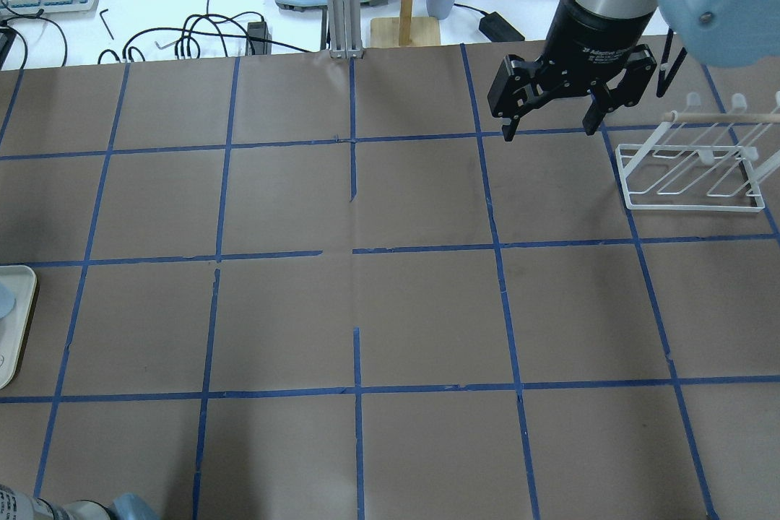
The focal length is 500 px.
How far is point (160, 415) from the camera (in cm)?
78.6
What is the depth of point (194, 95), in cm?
104.8
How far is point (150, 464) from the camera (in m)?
0.76
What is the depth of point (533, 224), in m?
0.89
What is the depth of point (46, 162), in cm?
100.2
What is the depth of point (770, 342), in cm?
78.4
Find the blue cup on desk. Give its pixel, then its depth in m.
(438, 9), 1.179 m
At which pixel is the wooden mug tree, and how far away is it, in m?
(404, 29), 1.144 m
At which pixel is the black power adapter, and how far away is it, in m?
(493, 26), 1.162 m
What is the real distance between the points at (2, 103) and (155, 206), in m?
0.47
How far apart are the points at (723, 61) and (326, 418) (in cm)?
64.8
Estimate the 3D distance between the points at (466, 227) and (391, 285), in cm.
17.3
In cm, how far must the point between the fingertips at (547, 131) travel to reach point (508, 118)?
6.4
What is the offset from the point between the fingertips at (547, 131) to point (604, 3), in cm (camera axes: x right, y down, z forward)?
-2.7, -5.4, -17.9
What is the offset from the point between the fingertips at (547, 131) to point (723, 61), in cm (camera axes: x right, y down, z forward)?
-1.5, 3.3, -28.6
